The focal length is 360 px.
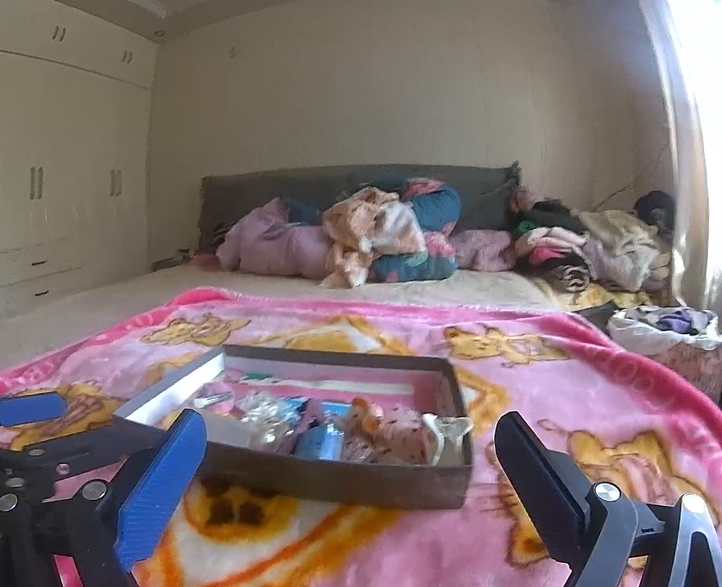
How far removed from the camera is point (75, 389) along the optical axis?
1.121 ft

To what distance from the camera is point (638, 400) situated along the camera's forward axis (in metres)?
0.334

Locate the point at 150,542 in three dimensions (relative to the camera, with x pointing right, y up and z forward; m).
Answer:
(-0.052, -0.060, 0.061)

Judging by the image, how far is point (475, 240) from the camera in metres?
1.750

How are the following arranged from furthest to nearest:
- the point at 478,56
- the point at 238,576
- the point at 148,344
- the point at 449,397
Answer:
the point at 478,56 → the point at 148,344 → the point at 449,397 → the point at 238,576

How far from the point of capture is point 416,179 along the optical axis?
1.598 meters

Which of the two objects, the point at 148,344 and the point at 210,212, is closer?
the point at 148,344

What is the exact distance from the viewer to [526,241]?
1595mm

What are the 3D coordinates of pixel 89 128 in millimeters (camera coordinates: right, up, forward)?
(-2033, 1300, 1934)

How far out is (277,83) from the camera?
2.335 m

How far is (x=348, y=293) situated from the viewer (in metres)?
1.127

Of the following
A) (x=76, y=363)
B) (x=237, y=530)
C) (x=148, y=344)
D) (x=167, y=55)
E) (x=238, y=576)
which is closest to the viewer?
(x=238, y=576)

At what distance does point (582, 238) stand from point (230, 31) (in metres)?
3.015

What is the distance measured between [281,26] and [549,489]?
315.8cm

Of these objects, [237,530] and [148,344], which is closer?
[237,530]

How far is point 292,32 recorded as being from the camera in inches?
88.19

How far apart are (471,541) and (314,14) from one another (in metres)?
3.125

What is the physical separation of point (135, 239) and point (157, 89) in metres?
1.392

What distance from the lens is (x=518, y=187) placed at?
6.460ft

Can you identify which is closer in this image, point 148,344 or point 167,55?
point 148,344

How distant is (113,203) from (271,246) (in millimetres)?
1820

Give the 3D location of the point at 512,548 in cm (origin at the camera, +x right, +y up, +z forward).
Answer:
(9.8, -15.8, 17.0)

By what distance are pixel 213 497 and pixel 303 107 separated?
8.559ft
